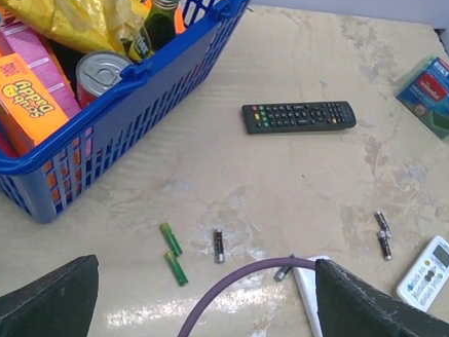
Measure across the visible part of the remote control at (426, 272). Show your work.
True span ≈ 5.1 cm
Opposite edges: (414, 264), (444, 283)
Span in pixels = √((444 - 414)² + (283 - 264)²) = 36 px
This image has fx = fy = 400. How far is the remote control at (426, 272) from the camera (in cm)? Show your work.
Distance from the camera = focal length × true span / span in pixels = 400 × 5.1 / 36 = 56.7 cm
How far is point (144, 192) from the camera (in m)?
0.509
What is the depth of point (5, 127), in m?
0.406
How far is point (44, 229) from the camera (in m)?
0.454
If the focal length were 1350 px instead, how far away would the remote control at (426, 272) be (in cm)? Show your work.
Distance from the camera = focal length × true span / span in pixels = 1350 × 5.1 / 36 = 191.2 cm
